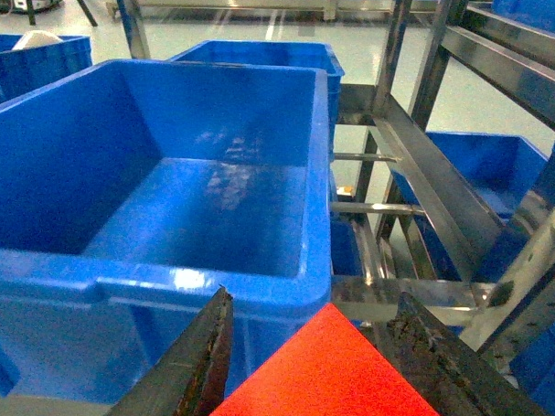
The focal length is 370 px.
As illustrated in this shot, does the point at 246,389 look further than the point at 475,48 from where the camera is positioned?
No

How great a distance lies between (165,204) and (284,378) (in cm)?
51.7

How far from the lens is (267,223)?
520mm

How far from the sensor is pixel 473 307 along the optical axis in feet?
1.385

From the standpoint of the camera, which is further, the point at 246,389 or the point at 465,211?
the point at 465,211

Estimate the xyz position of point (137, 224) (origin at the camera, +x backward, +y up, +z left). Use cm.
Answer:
(-51.1, -2.3, 19.5)

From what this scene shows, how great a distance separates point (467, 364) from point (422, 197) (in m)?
0.611

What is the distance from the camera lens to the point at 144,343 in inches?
8.53

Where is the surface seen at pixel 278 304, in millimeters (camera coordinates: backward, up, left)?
(-174, -47, -1)

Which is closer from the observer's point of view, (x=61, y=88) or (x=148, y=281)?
(x=148, y=281)

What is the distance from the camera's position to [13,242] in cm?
40.1

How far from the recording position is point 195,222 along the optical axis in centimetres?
51.9

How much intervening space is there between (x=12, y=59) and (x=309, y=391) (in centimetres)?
91.8

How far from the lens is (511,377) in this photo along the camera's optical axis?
679 mm

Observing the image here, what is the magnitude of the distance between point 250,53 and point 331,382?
1.018 meters

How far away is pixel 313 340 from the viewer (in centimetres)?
7.5

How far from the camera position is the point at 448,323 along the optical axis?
0.434 meters

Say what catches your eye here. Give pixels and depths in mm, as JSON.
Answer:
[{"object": "matte red magnetic block", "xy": [331, 381], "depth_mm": 66}, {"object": "large blue plastic bin", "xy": [176, 189], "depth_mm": 587}]
